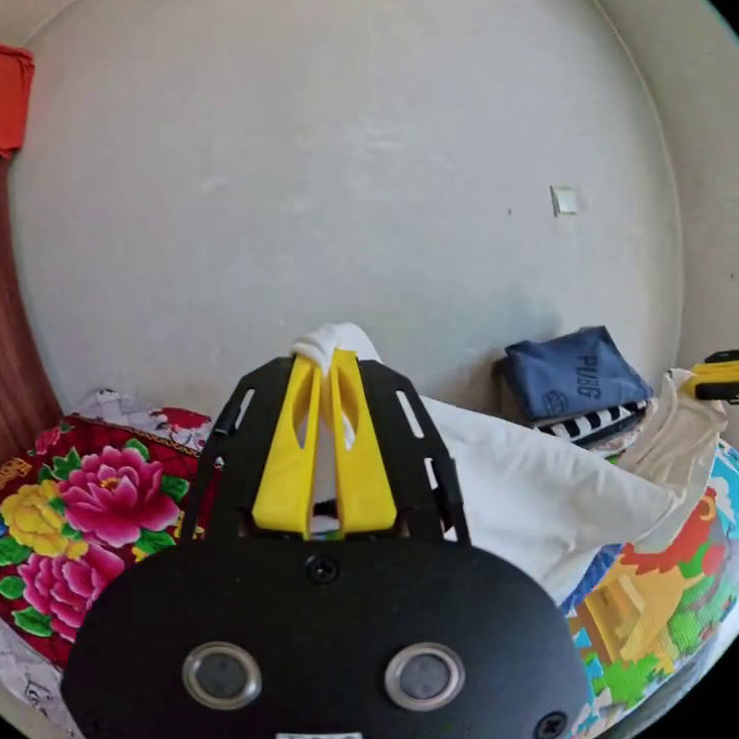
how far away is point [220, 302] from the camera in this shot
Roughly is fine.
Approx. 91 centimeters.
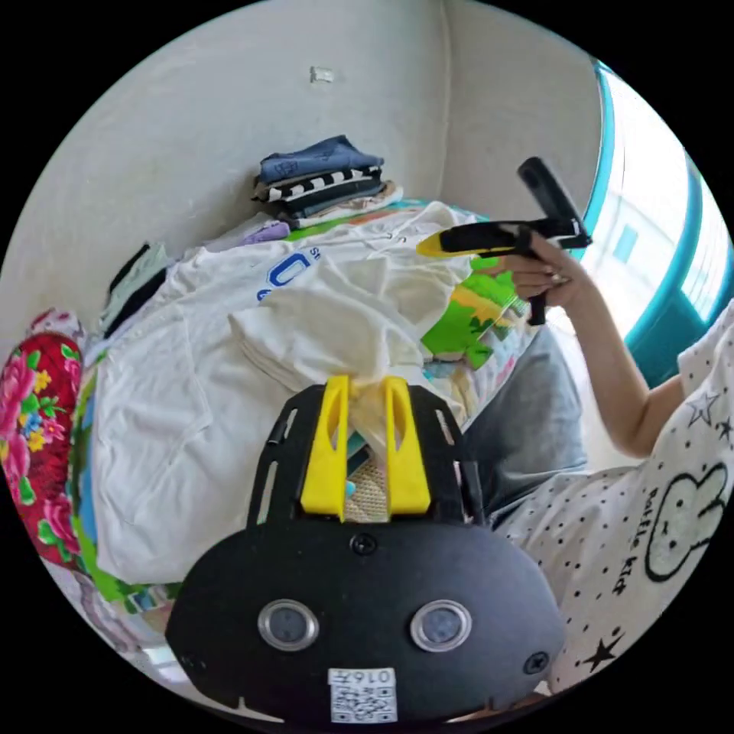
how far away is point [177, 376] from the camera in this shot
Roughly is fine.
Approx. 29 centimeters.
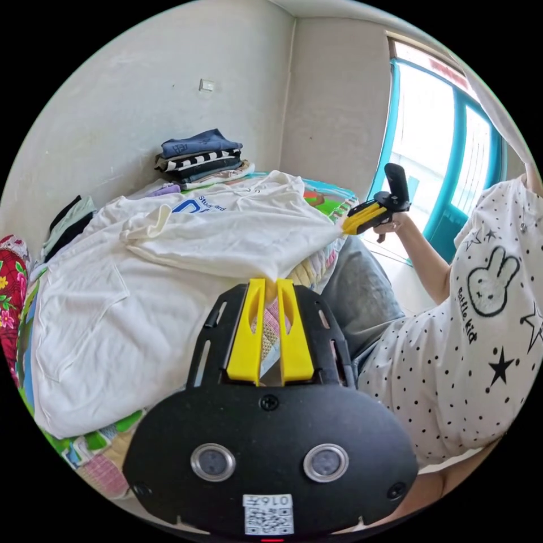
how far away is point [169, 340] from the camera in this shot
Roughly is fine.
Approx. 19 centimeters.
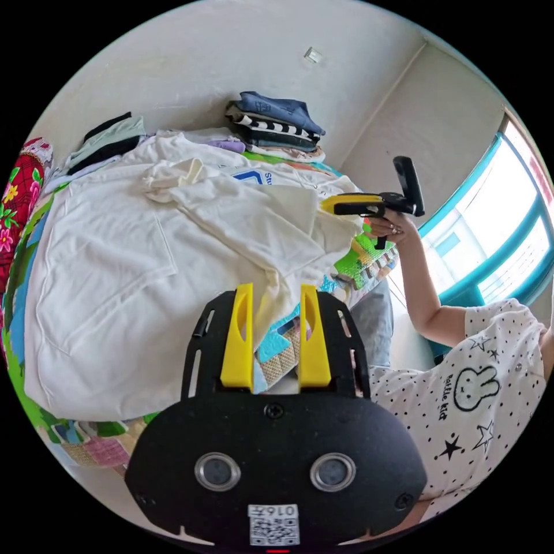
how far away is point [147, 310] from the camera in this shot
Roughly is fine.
Approx. 18 centimeters.
